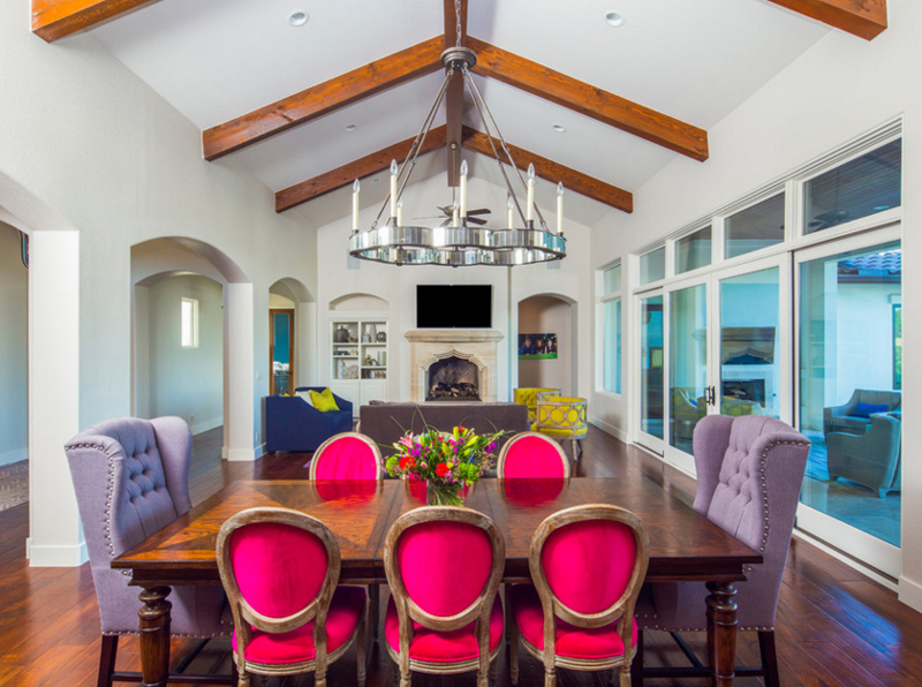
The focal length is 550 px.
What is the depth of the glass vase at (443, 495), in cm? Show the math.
Endpoints: (426, 492), (464, 498)
True size ~ 15.6 cm
Size in the image = sqrt((464 - 426)**2 + (498 - 492)**2) = 38 px
Depth = focal length * true size / size in the image = 550 * 15.6 / 38 = 225.8 cm
